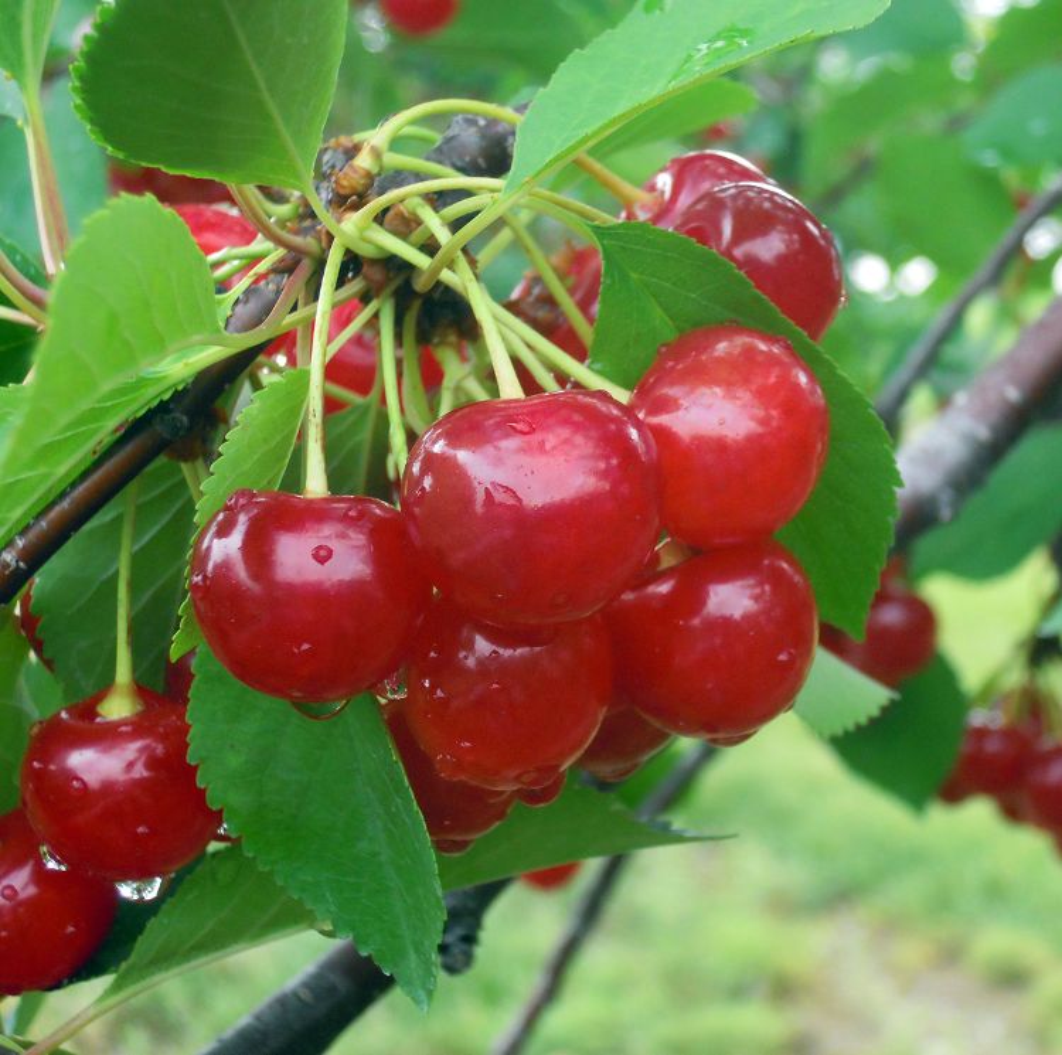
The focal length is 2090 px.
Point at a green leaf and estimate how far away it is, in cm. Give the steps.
Location: (857, 436)
Edge pixels: (616, 224), (882, 564)
Size in the image = sqrt((882 - 616)^2 + (564 - 224)^2) = 432 px
True size ≈ 3.9 cm
Depth = focal length * true size / size in the image = 2090 * 3.9 / 432 = 18.9 cm
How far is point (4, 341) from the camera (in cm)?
20.6
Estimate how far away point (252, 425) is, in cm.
17.4
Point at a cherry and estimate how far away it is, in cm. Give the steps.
Location: (533, 506)
Edge pixels: (411, 528), (657, 483)
Size in the image = sqrt((657 - 411)^2 + (528 - 483)^2) = 250 px
True size ≈ 2.0 cm
Depth = focal length * true size / size in the image = 2090 * 2.0 / 250 = 16.7 cm
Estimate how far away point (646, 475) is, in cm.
16.8
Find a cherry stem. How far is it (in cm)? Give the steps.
Location: (391, 385)
Edge pixels: (384, 300), (400, 477)
Size in the image = sqrt((400 - 384)^2 + (477 - 300)^2) = 178 px
True size ≈ 1.6 cm
Depth = focal length * true size / size in the image = 2090 * 1.6 / 178 = 18.8 cm
